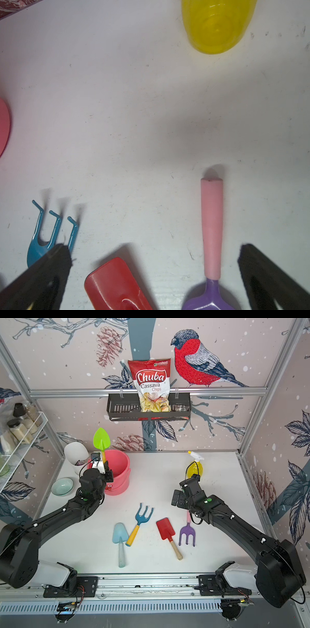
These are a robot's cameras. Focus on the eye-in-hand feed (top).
Distance from the claw tips to the purple-pink fork at (211,228) is estimated at 12 cm.
Lining my fingers up with the red shovel at (118,282) takes a sideways move of 5 cm to the left.
The gripper's remaining advance to be level with the red shovel at (118,282) is 6 cm.
Pointing the TCP at the red shovel at (118,282) means moving it in the image down.
